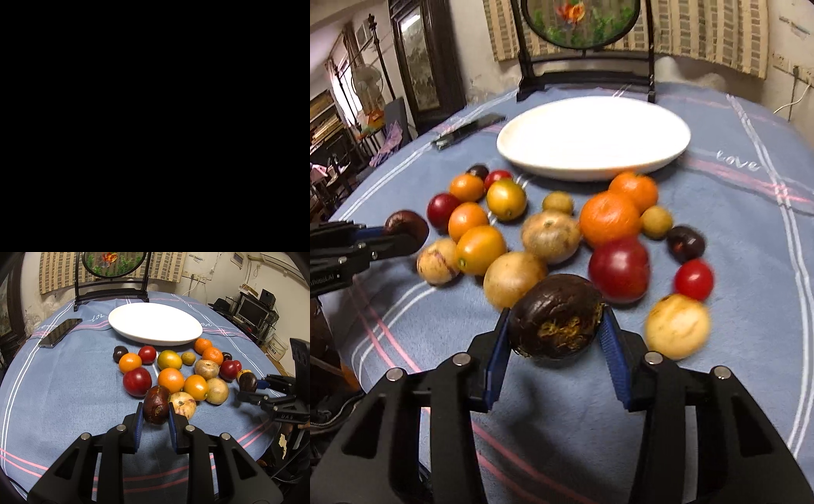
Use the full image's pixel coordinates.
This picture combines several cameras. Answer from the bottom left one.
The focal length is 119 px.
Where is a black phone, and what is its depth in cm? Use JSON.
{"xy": [60, 333], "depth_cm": 23.6}
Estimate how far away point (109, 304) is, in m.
0.403
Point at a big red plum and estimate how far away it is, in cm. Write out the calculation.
Location: (137, 381)
Edges: (125, 389), (151, 377)
Apparent span = √((151 − 125)² + (389 − 377)²) = 29 px
Actual span ≈ 3.7 cm
Depth = focal length × actual span ÷ apparent span = 119 × 3.7 ÷ 29 = 15.2 cm
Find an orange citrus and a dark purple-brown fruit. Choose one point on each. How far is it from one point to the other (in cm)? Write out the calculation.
Orange citrus: pixel (171, 380), depth ≈ 15.6 cm
Dark purple-brown fruit: pixel (156, 405), depth ≈ 9.9 cm
Offset across the image ≈ 2.7 cm
Depth offset = 15.6 − 9.9 = 5.7 cm
Total distance = √(offset across the image² + depth offset²) = √(2.7² + 5.7²) = 6.3 cm
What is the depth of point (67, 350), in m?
0.207
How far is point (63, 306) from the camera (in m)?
0.384
